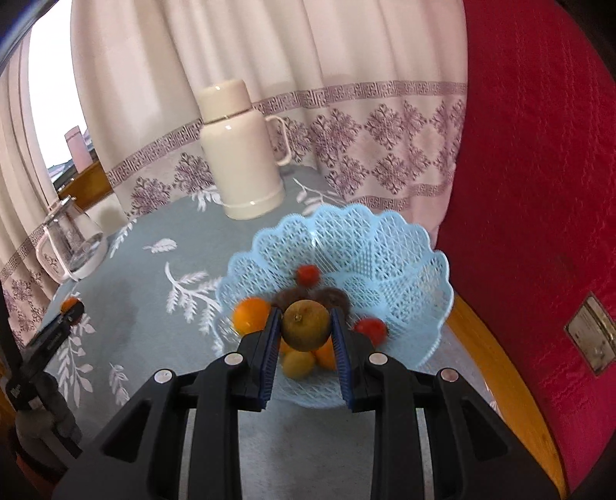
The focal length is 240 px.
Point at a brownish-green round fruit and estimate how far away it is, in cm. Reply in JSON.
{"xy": [306, 325], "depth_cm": 10.9}
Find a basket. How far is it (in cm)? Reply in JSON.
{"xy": [385, 246], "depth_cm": 25.1}
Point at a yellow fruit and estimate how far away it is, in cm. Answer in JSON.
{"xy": [298, 364], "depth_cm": 16.6}
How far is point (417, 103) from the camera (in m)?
0.608
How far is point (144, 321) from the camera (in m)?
0.270
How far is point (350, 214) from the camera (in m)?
0.270
